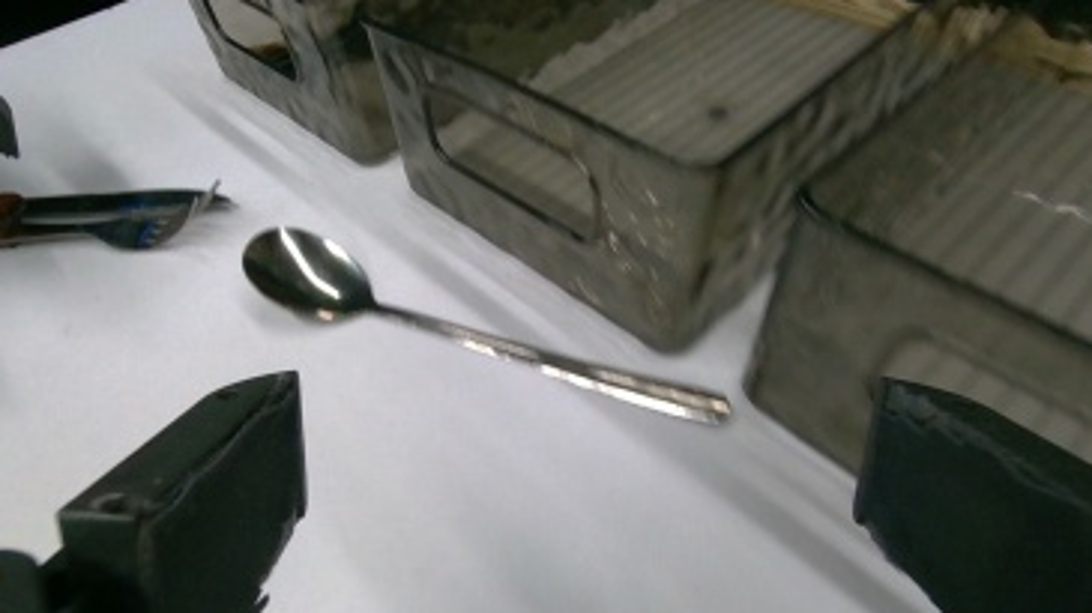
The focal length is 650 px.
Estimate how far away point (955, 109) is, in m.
0.204
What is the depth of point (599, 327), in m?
0.230
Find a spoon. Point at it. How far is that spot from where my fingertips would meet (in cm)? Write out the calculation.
Where the fingertips would meet: pixel (566, 390), depth ≈ 11.2 cm
Spoon: pixel (300, 270), depth ≈ 24.4 cm
Ahead = object depth - fingertip depth = 24.4 - 11.2 = 13.2 cm
Right of the fingertips ≈ -8.9 cm
Down from the fingertips ≈ -3.7 cm
Straight-line distance = sqrt(ahead^2 + right^2 + down^2) = sqrt(13.2^2 + (-8.9)^2 + (-3.7)^2) = 16.3 cm
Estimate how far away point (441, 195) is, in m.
0.271
